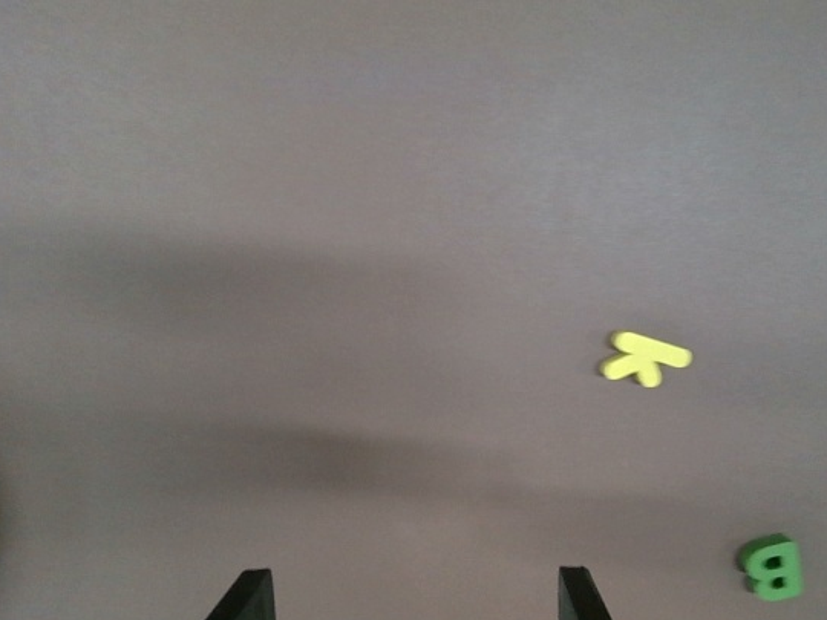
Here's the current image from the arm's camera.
Camera distance of the yellow letter at <647, 360>? The camera is 10.1 inches from the yellow letter at <647, 360>.
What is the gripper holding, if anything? Nothing
How far does the yellow letter at <647, 360> sit to either side of the jaws? Best guess: 3.7 inches to the right.
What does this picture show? A yellow letter K and a green letter B lie on a plain grey surface, with the two dark tips of a gripper at the bottom edge.
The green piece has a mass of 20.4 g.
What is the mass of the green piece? 20.4 g
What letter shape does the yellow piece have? The letter K
